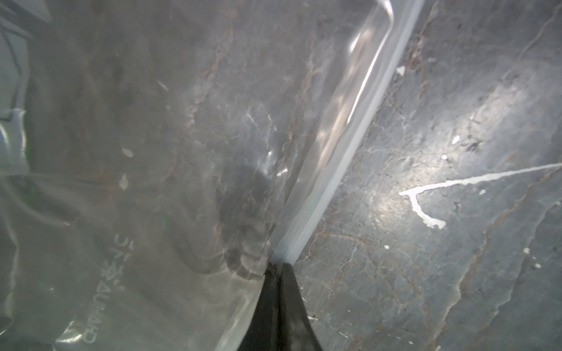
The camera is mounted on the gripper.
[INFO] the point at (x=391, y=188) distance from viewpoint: 8.4 cm
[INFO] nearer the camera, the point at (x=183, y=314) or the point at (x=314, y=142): the point at (x=314, y=142)
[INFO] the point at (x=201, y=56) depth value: 7.7 cm
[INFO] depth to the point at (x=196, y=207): 9.2 cm
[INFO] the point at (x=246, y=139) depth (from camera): 8.3 cm
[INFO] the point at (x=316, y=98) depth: 7.8 cm
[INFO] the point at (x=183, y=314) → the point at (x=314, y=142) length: 11.2 cm
